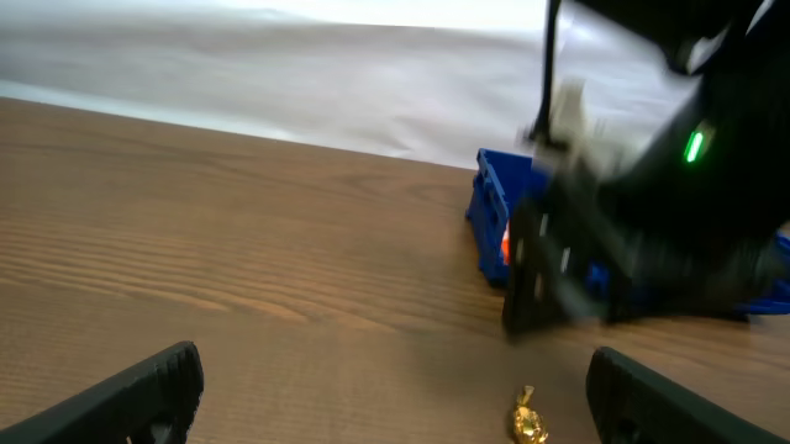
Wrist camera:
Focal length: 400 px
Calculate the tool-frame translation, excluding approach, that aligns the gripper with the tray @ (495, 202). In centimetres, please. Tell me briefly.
Go 8.7 centimetres to the right and 8.1 centimetres down.
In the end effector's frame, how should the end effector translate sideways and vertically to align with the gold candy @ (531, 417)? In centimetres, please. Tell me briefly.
Go 8.8 centimetres to the right and 15.7 centimetres down.
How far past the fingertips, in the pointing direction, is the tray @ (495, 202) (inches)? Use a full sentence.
Along the gripper's pointing direction, the tray @ (495, 202) lies ahead of the fingertips by 11.4 inches.
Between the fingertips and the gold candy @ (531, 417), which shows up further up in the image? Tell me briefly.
In the image, the fingertips appear further up.
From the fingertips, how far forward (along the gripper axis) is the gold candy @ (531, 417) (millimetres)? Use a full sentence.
In the gripper's forward direction, the gap from the tips to the gold candy @ (531, 417) measures 112 millimetres.
